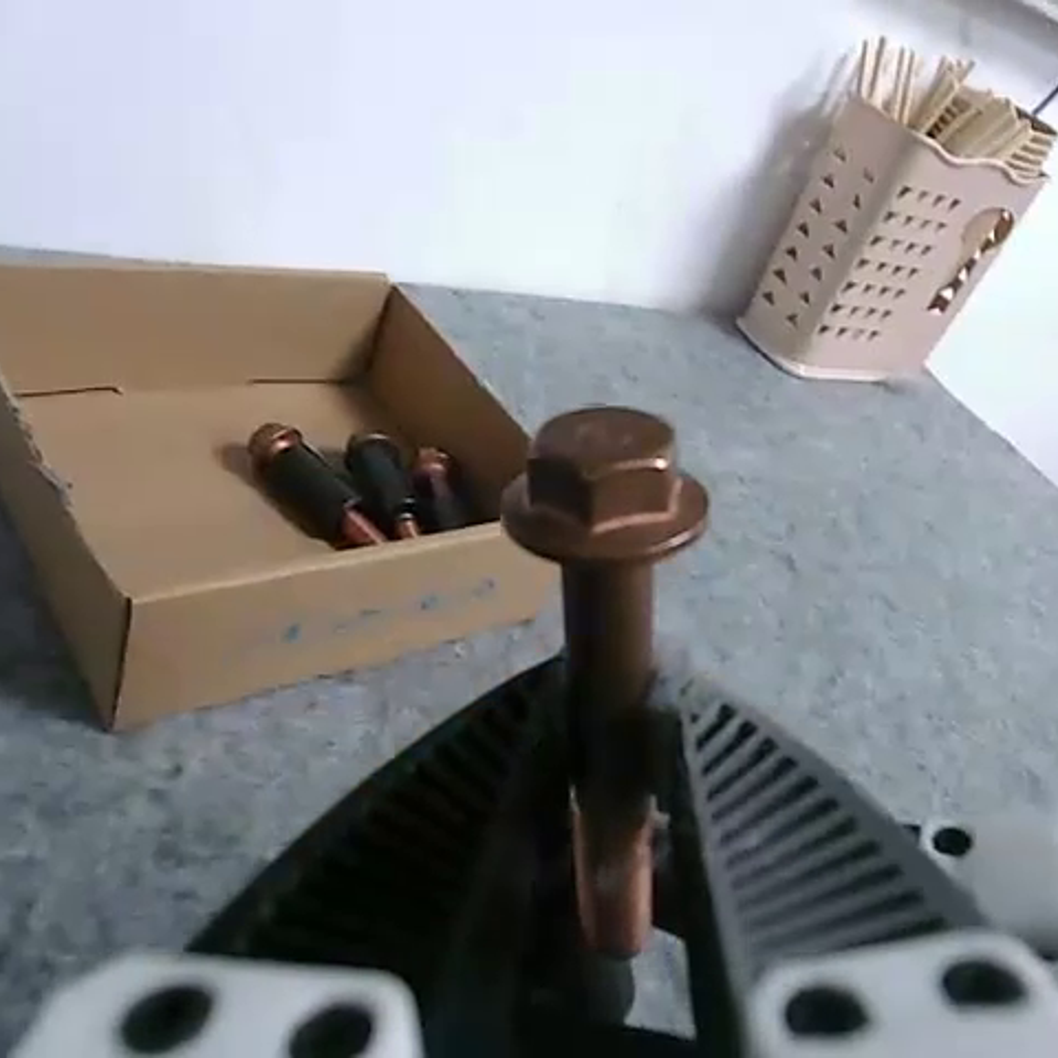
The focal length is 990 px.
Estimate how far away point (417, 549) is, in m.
0.286
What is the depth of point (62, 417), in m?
0.343
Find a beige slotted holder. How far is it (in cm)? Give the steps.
Position in the image: (898, 225)
Endpoints: (830, 378), (941, 150)
Apparent size = sqrt((941 - 830)**2 + (378 - 150)**2) = 254 px
Actual size ~ 15.1 cm
Depth = focal length * actual size / apparent size = 990 * 15.1 / 254 = 58.9 cm
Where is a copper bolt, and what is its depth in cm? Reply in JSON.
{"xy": [600, 505], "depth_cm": 9.8}
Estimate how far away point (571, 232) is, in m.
0.565
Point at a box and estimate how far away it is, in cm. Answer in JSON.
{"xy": [115, 384], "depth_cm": 36.1}
